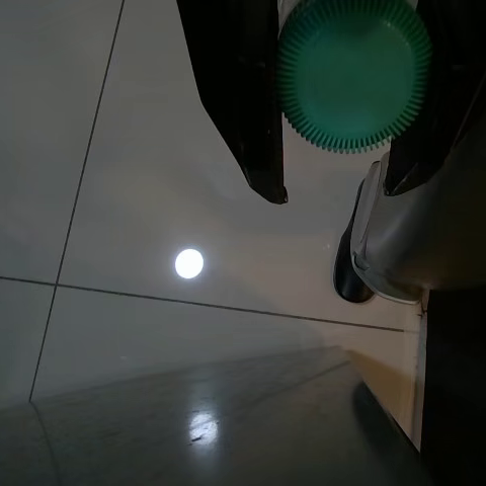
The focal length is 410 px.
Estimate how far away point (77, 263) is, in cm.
61.6
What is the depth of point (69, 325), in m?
0.61
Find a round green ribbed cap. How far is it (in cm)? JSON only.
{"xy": [352, 56], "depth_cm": 7.6}
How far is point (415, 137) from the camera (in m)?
0.09
